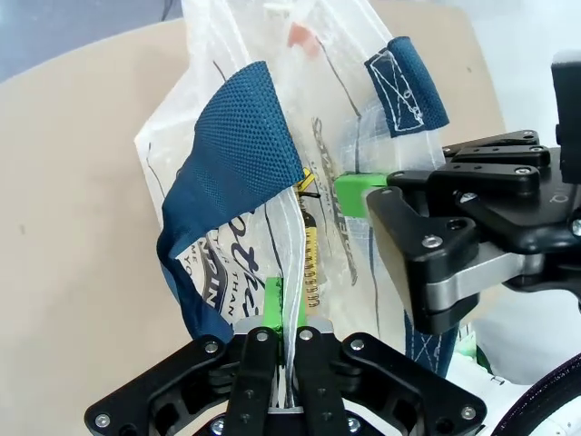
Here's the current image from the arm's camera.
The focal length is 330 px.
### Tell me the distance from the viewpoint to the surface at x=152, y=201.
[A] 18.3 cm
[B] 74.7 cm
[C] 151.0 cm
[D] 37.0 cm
D

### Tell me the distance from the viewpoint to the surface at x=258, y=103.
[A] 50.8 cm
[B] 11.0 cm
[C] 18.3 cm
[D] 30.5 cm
B

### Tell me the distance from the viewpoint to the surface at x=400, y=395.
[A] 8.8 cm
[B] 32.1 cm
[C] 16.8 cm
A

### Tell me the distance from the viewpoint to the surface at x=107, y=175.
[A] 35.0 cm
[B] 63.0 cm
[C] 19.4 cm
A

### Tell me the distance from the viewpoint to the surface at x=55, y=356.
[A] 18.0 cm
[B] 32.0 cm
B

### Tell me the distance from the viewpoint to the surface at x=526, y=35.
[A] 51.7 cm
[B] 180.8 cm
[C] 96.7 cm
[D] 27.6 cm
A

